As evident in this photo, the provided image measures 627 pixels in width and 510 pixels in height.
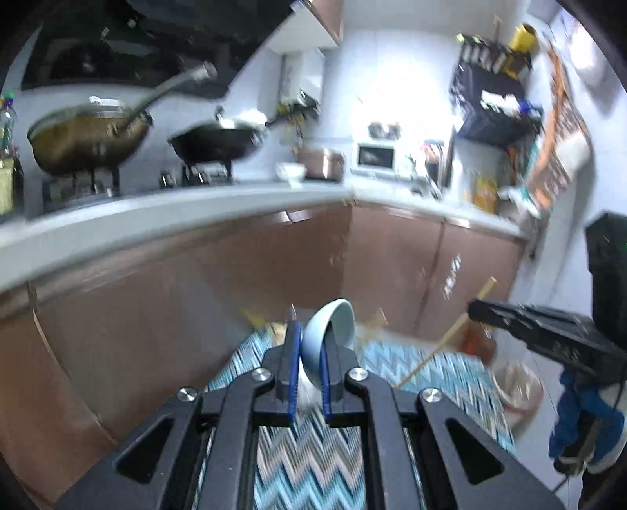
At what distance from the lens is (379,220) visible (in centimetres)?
108.3

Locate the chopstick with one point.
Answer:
(443, 341)

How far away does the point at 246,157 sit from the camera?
69.2cm

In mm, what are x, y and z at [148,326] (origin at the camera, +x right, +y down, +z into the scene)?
(-236, 91, 285)

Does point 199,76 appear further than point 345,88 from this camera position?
No

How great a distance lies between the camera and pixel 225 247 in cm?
41.4

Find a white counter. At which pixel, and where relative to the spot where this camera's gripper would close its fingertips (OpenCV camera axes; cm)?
(157, 220), offset (-20.0, -9.2, 13.5)

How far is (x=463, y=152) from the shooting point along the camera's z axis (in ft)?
4.004

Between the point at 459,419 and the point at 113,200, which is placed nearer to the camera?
the point at 459,419

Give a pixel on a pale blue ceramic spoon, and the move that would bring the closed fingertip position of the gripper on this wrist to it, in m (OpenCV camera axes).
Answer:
(312,341), offset (0.001, -0.003, -0.033)

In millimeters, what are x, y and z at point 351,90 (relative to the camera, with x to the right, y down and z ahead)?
(300, -1263, 1395)

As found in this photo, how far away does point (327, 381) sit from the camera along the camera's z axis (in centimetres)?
7.5

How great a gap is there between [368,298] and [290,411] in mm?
1207

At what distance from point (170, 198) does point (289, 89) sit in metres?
1.318

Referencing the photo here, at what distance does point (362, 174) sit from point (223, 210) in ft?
4.551

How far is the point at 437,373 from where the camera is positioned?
0.456 meters

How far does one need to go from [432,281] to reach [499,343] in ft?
1.606

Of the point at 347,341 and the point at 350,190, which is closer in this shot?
the point at 347,341

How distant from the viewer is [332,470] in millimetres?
256

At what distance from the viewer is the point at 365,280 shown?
3.941 feet
